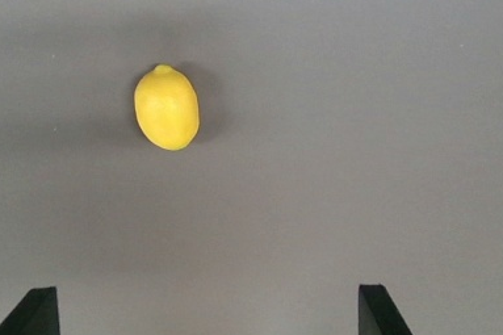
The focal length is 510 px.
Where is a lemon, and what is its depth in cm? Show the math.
Location: (164, 95)
Edges: (162, 64), (170, 149)
Size in the image = √((170 - 162)² + (149 - 64)²) = 85 px
True size ≈ 8.8 cm
Distance = focal length × true size / size in the image = 510 × 8.8 / 85 = 52.8 cm
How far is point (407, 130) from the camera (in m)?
0.577
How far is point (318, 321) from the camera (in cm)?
64.4
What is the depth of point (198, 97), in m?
0.562
